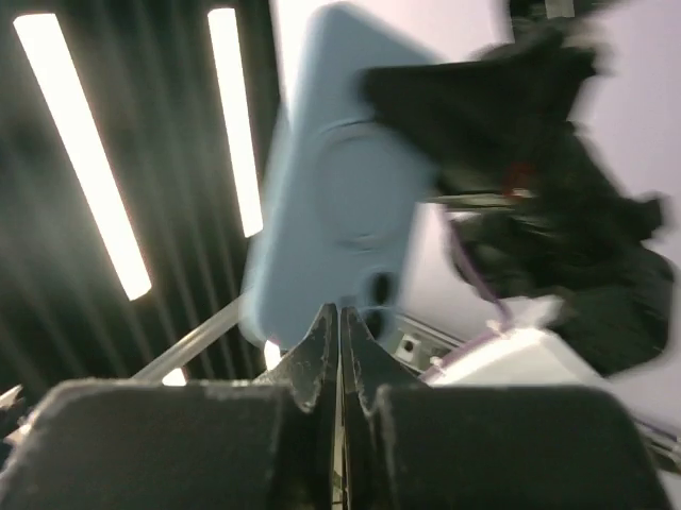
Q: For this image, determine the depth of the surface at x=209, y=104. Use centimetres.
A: 197.5 cm
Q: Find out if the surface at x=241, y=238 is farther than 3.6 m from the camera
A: no
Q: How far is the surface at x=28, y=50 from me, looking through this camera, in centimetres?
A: 118.2 cm
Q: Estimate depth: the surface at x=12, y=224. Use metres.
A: 1.367 m
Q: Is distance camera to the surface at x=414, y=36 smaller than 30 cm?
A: no
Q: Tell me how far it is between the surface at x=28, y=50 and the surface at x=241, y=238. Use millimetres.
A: 1426 mm
